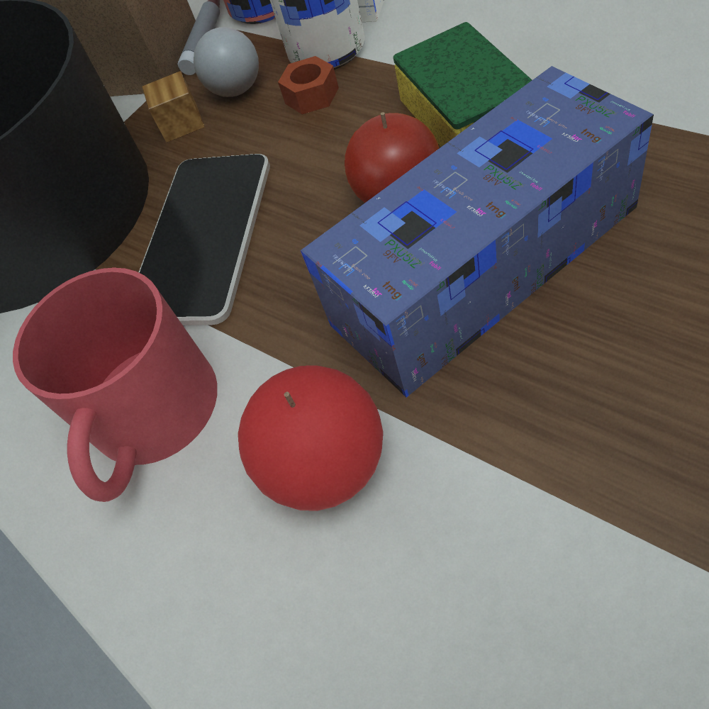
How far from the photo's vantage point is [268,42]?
60.6cm

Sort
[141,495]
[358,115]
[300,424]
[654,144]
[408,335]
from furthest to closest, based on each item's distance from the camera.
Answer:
[358,115], [654,144], [141,495], [408,335], [300,424]

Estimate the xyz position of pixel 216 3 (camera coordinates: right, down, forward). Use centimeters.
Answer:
(-12.7, -32.3, 63.8)

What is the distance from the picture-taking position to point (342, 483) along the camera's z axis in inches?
12.60

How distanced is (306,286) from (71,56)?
0.20 m

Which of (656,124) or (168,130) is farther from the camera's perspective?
(168,130)

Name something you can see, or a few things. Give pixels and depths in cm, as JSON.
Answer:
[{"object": "phone", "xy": [205, 235], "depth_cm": 47.7}, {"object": "block", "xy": [172, 106], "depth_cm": 53.5}]

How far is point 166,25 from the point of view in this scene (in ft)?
1.92

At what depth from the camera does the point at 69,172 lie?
444mm

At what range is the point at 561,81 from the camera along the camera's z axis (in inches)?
15.58

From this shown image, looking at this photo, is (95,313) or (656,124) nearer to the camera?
(95,313)

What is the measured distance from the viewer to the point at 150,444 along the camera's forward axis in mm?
380

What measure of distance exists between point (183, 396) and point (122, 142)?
8.74 inches

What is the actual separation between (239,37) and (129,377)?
0.33m

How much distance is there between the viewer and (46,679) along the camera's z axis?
3.902 ft

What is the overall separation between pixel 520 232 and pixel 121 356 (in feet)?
0.82

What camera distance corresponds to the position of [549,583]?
0.32 m

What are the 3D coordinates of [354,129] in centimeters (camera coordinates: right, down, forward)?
(0.0, -16.8, 51.9)
